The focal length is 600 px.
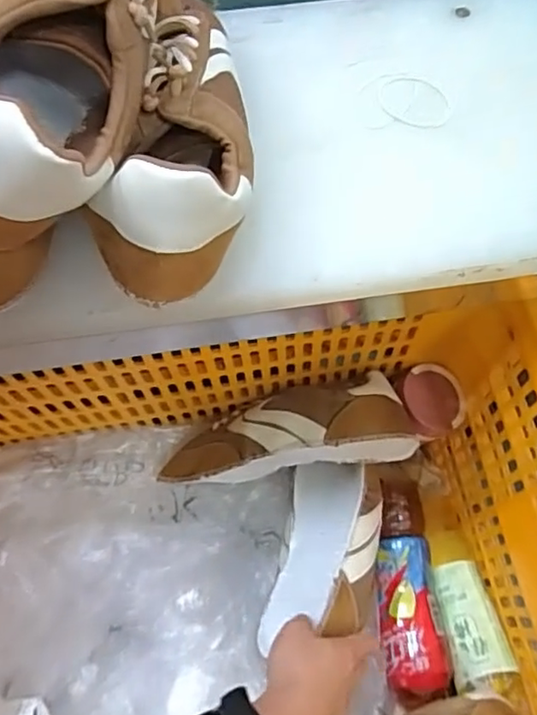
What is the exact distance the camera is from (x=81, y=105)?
1.069 feet

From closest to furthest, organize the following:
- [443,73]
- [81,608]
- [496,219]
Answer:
1. [496,219]
2. [443,73]
3. [81,608]

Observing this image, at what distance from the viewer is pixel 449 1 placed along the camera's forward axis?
0.424 metres

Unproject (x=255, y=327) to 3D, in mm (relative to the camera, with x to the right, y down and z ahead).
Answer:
(-8, -20, 367)

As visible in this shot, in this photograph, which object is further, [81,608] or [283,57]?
[81,608]

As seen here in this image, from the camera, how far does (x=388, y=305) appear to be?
0.371m

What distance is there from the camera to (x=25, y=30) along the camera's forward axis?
256mm

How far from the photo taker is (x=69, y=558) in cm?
59.5

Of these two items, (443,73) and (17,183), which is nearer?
(17,183)

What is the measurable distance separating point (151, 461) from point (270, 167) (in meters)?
0.370

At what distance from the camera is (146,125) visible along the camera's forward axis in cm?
32.2

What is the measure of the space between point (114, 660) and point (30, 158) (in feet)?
1.655

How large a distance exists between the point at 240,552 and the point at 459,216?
0.409 meters

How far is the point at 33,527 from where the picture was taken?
1.984 feet

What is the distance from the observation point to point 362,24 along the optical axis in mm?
418

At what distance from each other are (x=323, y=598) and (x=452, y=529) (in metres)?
0.226

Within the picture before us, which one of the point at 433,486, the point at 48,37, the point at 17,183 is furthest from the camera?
the point at 433,486

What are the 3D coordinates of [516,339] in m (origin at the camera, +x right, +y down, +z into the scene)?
(0.195, -0.017, 0.471)

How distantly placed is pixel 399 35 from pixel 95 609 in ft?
1.756

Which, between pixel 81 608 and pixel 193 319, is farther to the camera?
pixel 81 608

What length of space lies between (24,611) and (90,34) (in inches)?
18.68

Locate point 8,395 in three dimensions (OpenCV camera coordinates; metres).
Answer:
(-0.219, 0.029, 0.523)

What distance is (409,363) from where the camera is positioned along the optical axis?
2.011 ft
